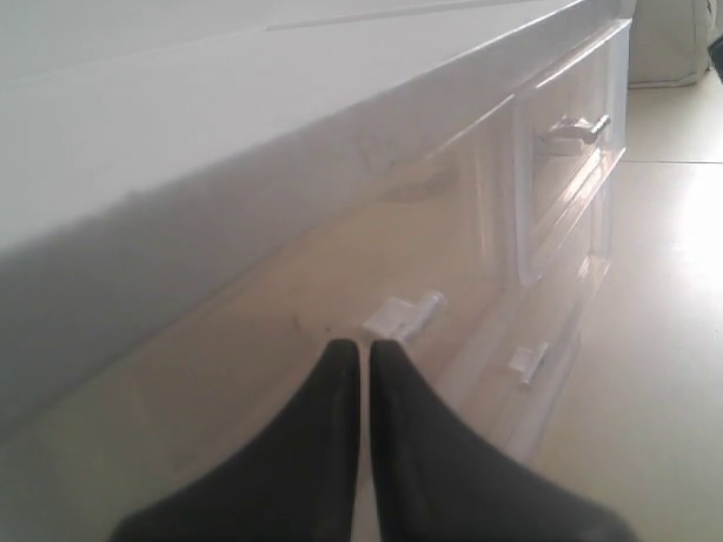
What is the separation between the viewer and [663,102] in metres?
0.880

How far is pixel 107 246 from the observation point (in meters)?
0.078

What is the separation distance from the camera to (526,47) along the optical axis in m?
0.205

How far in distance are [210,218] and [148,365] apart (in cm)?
2.5

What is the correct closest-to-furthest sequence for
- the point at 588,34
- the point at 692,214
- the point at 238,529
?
the point at 238,529
the point at 588,34
the point at 692,214

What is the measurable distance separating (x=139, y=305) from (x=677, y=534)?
11.49 inches

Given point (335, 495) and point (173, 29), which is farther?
point (173, 29)

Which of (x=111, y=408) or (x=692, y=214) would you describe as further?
(x=692, y=214)

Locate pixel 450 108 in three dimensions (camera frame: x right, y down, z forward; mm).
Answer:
(25, -45, 159)

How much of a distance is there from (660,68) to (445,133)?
3.332ft

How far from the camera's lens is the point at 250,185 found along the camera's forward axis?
98mm

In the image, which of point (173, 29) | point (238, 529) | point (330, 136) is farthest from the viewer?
point (173, 29)

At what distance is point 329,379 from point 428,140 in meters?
0.077

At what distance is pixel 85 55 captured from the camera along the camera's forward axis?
1.072 feet

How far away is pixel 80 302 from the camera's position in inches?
2.97

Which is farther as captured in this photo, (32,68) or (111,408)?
(32,68)

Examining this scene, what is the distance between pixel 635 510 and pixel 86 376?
0.970ft

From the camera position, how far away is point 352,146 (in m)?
0.121

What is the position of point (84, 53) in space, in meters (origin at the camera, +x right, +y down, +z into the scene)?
(-0.156, -0.123, 0.325)

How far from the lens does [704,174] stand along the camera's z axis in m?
0.623

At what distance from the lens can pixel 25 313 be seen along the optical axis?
70 millimetres

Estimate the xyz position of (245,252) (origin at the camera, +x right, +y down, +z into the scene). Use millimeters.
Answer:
(-20, -3, 99)
